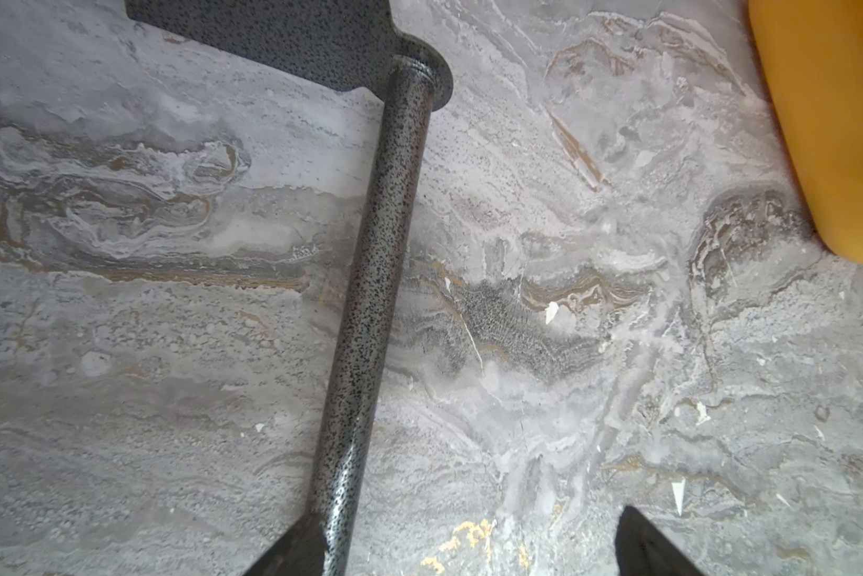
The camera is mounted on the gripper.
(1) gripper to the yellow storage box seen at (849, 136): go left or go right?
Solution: right
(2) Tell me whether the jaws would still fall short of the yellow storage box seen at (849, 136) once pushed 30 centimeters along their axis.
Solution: no
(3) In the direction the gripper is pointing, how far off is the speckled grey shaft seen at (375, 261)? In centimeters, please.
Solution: 8.5 centimeters
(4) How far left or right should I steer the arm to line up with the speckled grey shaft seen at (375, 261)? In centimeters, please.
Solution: left by 4.1 centimeters
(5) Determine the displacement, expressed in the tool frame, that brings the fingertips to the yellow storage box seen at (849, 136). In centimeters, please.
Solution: right by 22.7 centimeters, up by 8.5 centimeters and forward by 17.4 centimeters
